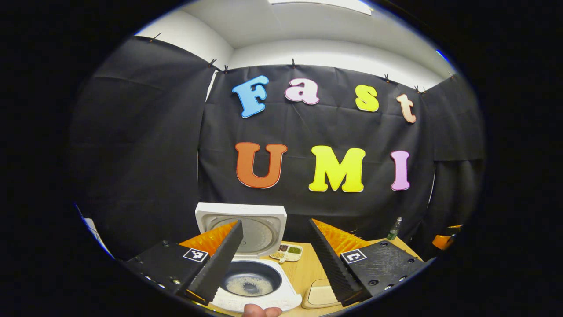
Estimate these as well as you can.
So how far away from us is the spot at (179, 110) in this picture? -> 0.618 meters
What distance is the spot at (360, 123) from the camera at? -> 0.734 meters
Camera-wise, the spot at (215, 219) or the spot at (177, 110), which is closer? -> the spot at (215, 219)
Where along the depth axis is the spot at (181, 141), counting from the camera? -> 0.660 meters
how far away is the spot at (250, 161) from the camera in this shot -> 0.811 meters
If I'm looking through this camera, how far away is the spot at (169, 166)? -> 0.590 meters
